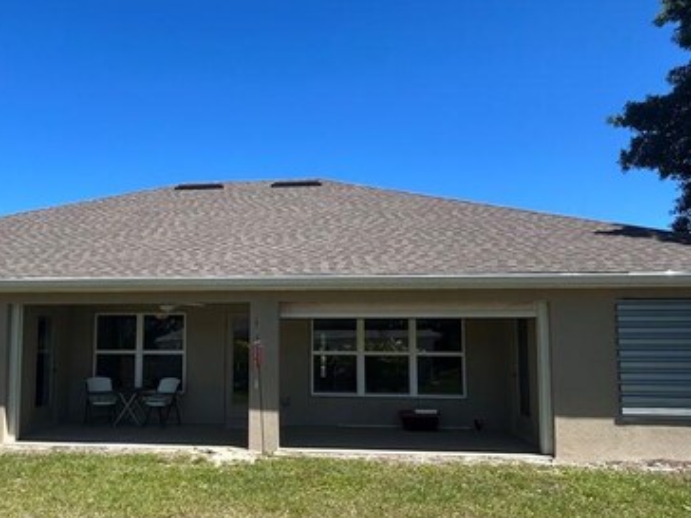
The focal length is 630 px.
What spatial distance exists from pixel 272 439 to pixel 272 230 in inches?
166

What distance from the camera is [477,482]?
7472 millimetres

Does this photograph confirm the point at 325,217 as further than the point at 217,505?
Yes

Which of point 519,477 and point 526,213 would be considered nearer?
point 519,477

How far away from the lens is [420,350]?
12198 millimetres

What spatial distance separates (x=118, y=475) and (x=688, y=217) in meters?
14.1

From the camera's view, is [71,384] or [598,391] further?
[71,384]

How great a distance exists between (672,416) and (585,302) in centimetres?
183

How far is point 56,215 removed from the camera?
13.2 m

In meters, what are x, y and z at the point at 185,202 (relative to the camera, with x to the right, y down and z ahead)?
(-3.72, -1.30, 14.29)

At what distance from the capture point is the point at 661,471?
8466 millimetres

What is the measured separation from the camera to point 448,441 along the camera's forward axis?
10.4 meters

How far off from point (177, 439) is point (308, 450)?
2.28 meters

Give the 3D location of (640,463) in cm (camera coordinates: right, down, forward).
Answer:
(383, 273, 877)

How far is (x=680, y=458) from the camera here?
884 centimetres

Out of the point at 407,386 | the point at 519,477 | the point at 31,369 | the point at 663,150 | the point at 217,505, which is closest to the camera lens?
the point at 217,505

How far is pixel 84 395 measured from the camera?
11.8m

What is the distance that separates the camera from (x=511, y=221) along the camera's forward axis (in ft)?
39.7

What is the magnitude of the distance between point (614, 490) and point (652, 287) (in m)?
3.00

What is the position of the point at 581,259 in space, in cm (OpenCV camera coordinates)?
(325, 3, 941)

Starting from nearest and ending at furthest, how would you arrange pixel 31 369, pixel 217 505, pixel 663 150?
pixel 217 505 → pixel 31 369 → pixel 663 150

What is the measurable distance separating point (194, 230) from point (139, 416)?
3725 millimetres

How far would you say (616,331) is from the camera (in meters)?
9.08
